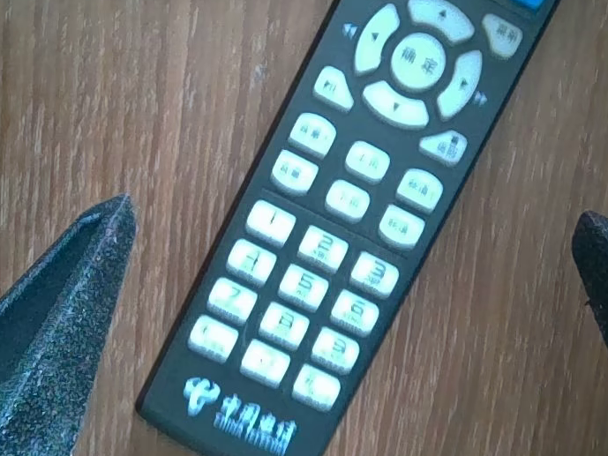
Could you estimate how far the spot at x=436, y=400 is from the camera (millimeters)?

168 mm.

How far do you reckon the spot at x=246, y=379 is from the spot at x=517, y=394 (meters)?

0.083 m.

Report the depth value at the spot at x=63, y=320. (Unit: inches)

3.4 in.

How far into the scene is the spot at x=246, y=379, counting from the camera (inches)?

5.7 in.

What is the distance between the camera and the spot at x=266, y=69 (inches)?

6.3 in.

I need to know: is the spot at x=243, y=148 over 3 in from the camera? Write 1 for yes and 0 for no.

1

